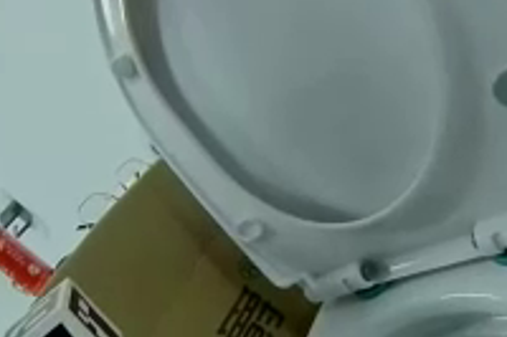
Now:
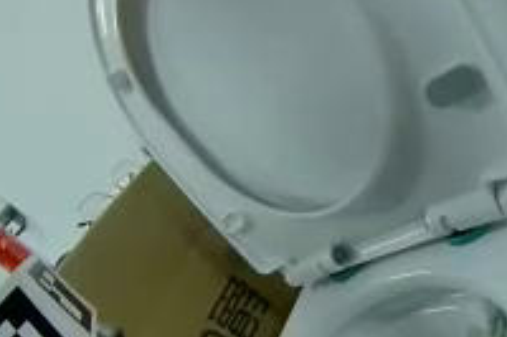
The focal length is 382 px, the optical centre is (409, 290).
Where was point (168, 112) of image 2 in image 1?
[179, 104]
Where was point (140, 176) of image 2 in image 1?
[147, 175]
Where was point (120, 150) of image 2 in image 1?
[126, 147]
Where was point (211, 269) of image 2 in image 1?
[222, 279]
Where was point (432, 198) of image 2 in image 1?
[484, 212]
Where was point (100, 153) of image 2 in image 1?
[105, 150]
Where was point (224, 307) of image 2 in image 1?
[235, 321]
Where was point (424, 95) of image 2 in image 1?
[490, 91]
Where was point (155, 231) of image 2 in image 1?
[162, 236]
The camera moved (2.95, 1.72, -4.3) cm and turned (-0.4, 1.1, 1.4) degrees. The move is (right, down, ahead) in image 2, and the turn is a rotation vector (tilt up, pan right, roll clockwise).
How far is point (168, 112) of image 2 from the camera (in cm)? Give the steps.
Match in image 1: (179, 104)
Lens distortion: too large to triangulate
Depth by eye ≈ 33.1 cm
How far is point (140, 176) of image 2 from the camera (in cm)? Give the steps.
Match in image 1: (147, 175)
Lens distortion: too large to triangulate
Depth by eye ≈ 44.0 cm
